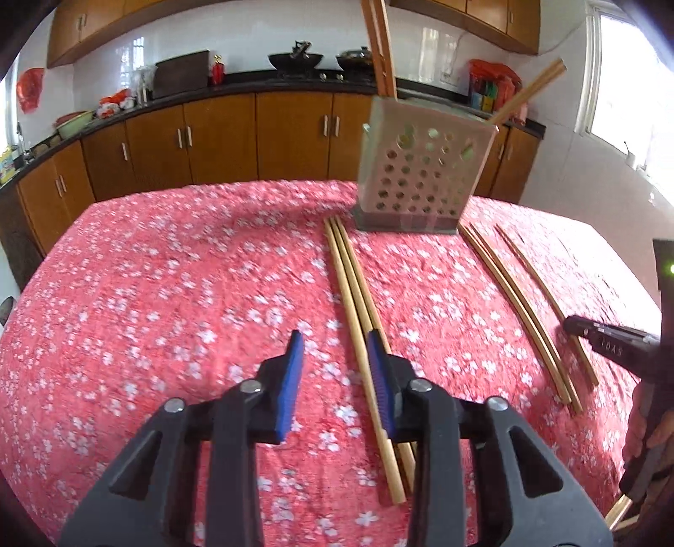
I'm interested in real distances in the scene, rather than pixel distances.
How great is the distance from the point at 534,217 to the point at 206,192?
1.861ft

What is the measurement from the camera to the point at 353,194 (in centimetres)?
32.9

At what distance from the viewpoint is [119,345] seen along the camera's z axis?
13.9 centimetres

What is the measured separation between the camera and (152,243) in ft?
0.746

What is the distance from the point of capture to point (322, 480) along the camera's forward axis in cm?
10.2

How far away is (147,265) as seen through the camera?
20.4 centimetres

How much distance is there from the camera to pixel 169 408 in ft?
0.191

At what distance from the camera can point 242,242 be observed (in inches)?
9.42

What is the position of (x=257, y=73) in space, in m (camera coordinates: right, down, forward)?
(-0.501, -1.282, 1.218)

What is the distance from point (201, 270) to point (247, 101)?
1140 mm

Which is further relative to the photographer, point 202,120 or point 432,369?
point 202,120

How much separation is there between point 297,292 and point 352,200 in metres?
0.164

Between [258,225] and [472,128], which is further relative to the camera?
[258,225]

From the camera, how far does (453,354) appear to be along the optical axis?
166 millimetres

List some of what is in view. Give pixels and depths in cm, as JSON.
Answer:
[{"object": "perforated utensil holder", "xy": [421, 176], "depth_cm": 23.0}]

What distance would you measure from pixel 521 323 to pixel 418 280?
0.359ft

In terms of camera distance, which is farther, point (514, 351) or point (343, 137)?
point (343, 137)

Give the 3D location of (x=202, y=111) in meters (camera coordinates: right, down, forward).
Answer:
(-0.635, -0.778, 0.934)
